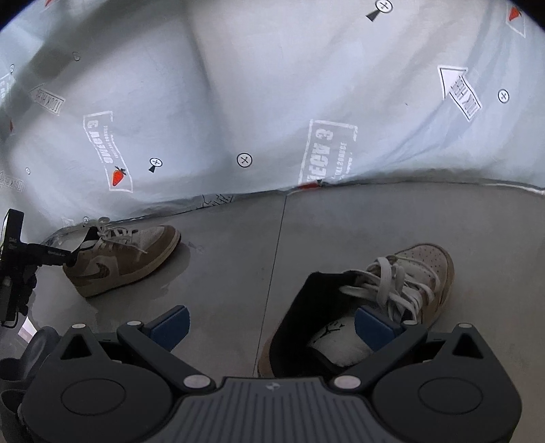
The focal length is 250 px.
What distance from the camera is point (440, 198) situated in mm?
287

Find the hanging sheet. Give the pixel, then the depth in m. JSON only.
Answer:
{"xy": [238, 102], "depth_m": 0.389}

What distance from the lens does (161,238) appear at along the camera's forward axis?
0.312 metres

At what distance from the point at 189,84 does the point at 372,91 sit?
31.9cm

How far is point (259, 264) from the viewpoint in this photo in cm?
27.3

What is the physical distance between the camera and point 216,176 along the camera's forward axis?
47.0 centimetres

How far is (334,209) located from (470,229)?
0.183m

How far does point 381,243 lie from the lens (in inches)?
10.09

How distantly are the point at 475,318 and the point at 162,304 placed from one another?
12.56 inches

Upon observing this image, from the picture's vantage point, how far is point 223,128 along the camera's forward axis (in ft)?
1.412

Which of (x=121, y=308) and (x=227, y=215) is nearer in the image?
(x=121, y=308)

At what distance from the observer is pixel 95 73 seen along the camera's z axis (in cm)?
33.3

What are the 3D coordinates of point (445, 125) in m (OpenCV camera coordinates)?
(0.323, -0.231, 0.342)

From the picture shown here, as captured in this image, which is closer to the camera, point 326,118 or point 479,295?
point 479,295

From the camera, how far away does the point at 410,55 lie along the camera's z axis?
26.4cm

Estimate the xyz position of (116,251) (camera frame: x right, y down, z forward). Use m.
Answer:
(-0.202, 0.003, 0.288)

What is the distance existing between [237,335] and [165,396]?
0.171m

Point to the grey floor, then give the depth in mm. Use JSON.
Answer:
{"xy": [221, 273], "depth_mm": 276}

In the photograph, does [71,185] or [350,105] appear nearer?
[350,105]
